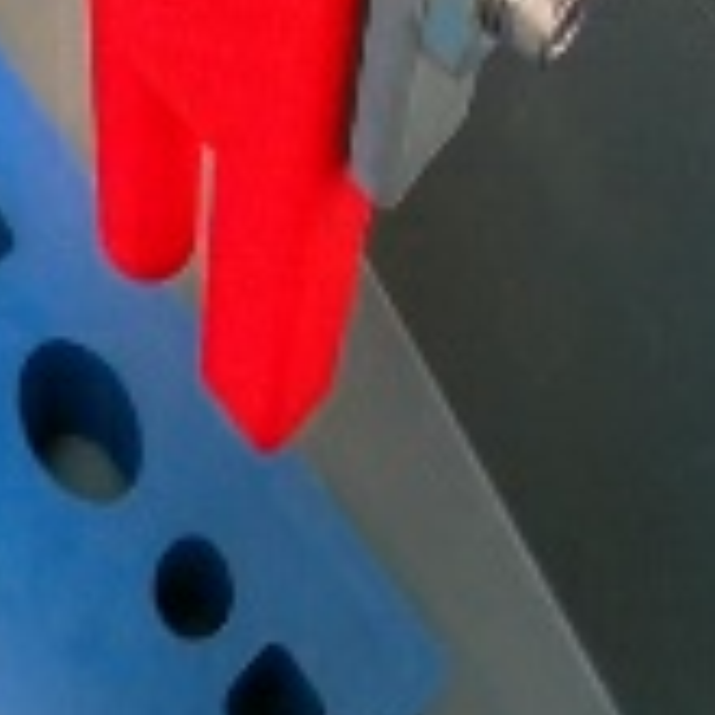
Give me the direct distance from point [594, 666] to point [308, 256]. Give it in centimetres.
23.9 centimetres
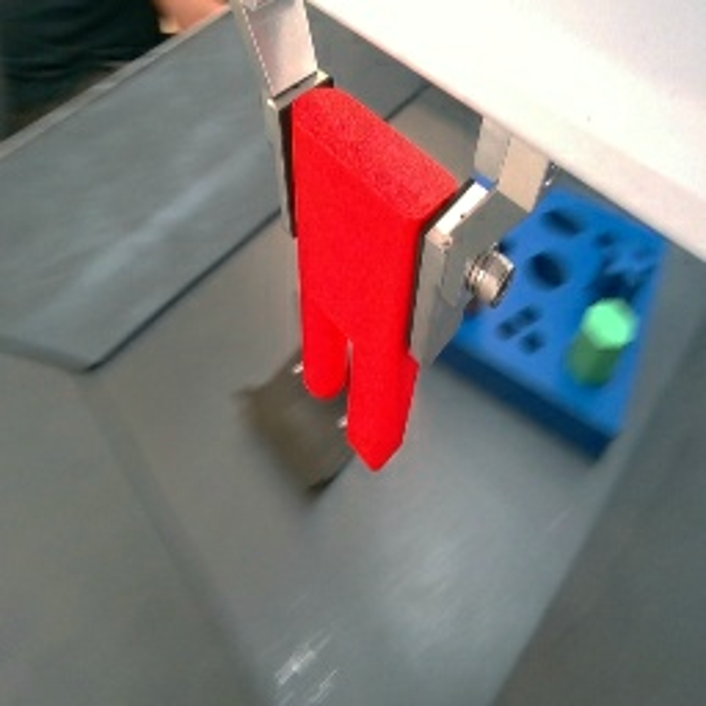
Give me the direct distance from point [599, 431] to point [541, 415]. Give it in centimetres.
5.4 centimetres
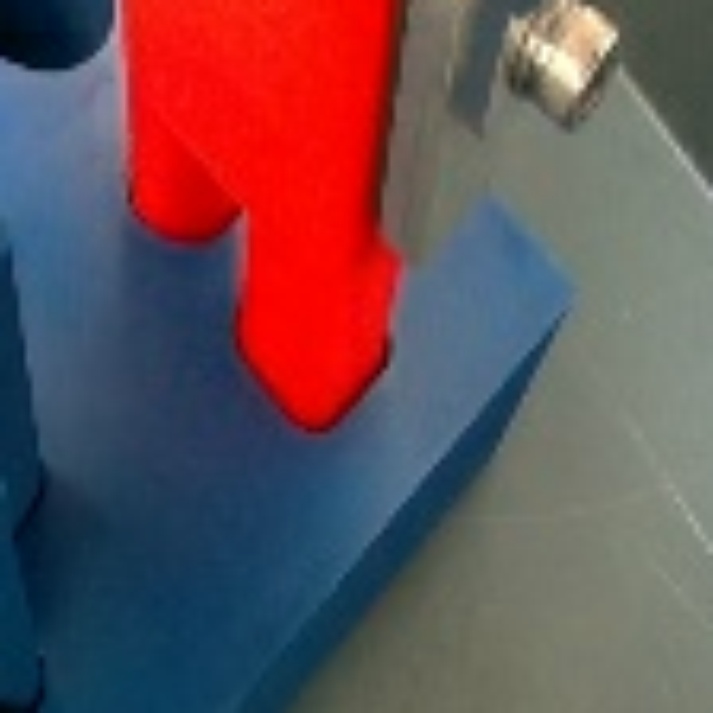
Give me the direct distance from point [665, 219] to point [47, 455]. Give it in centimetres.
17.0 centimetres
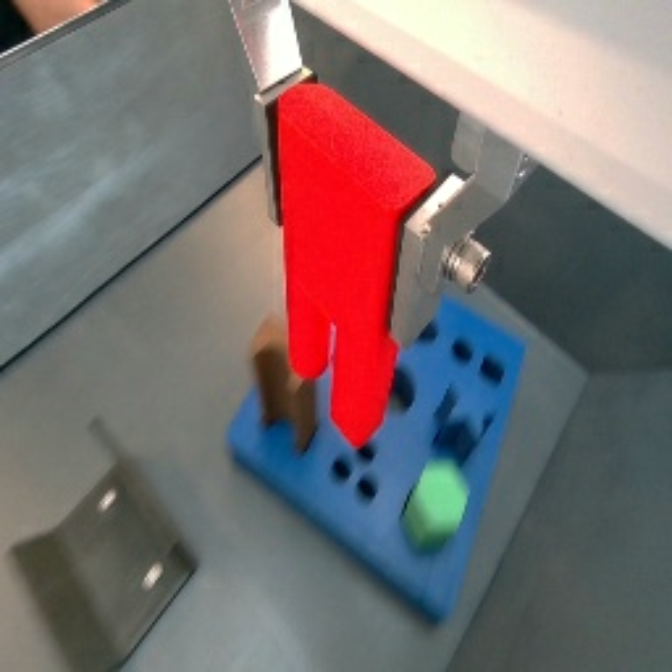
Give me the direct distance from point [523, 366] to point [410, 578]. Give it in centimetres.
25.0 centimetres
